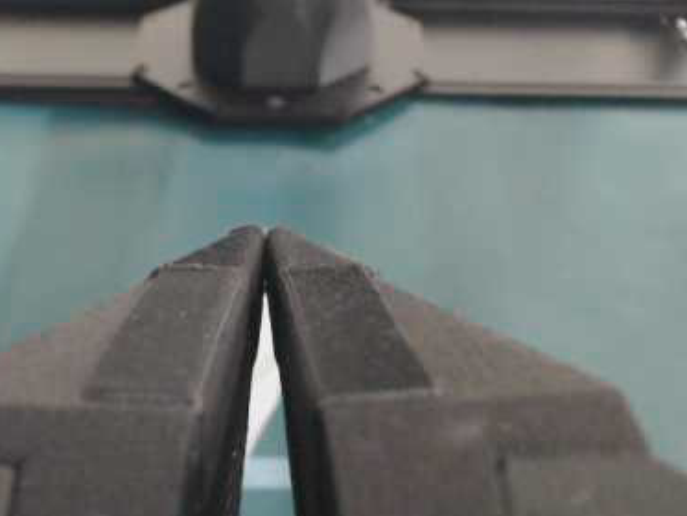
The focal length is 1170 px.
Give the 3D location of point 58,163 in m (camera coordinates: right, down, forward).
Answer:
(-0.169, -0.056, 0.687)

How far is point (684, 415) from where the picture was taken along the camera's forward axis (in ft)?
1.737

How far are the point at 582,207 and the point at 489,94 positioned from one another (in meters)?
0.139

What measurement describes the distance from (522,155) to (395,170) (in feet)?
0.268

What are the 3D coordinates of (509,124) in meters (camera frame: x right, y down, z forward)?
(0.106, -0.086, 0.756)

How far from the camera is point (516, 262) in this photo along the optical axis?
24.60 inches

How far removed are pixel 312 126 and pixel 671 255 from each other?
22.9 cm

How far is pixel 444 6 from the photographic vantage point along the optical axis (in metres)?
0.917

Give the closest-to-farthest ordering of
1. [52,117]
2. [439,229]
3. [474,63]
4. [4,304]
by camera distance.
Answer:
[4,304], [439,229], [52,117], [474,63]

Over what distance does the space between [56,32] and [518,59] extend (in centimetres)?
34.0

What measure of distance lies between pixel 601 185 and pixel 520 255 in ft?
0.319

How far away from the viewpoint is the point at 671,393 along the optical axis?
54.3 centimetres

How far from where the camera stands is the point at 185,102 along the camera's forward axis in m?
0.732

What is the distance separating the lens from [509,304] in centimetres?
59.2

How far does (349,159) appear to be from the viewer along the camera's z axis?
2.323ft

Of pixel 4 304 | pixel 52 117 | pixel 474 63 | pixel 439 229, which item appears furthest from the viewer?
pixel 474 63

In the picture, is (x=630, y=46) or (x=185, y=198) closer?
(x=185, y=198)

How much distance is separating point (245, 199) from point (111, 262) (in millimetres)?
94

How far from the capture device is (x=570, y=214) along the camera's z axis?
666 mm

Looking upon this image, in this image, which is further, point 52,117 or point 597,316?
point 52,117

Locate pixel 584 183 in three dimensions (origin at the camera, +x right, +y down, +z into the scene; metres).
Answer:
(0.142, -0.044, 0.698)

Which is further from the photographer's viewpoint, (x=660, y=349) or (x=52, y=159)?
(x=52, y=159)

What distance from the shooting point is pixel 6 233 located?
62.2cm
